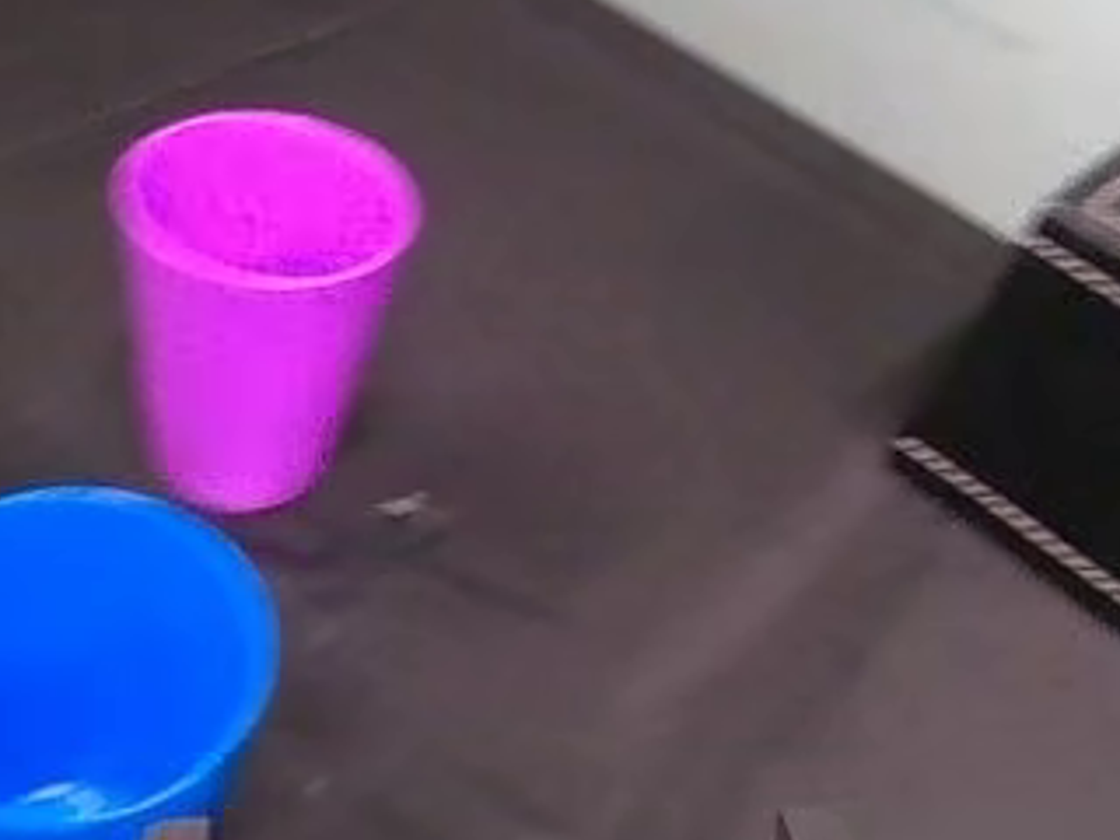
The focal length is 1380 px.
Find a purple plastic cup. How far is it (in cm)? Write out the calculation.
Location: (271, 225)
Edges: (253, 114), (308, 485)
Size in the image = sqrt((308 - 253)^2 + (485 - 114)^2) = 375 px
True size: about 9.1 cm
Distance from the camera = focal length * true size / size in the image = 1380 * 9.1 / 375 = 33.5 cm
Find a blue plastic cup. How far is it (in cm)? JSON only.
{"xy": [54, 670], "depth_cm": 26.2}
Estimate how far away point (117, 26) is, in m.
0.498
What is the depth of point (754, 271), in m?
0.461
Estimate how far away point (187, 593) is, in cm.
24.3
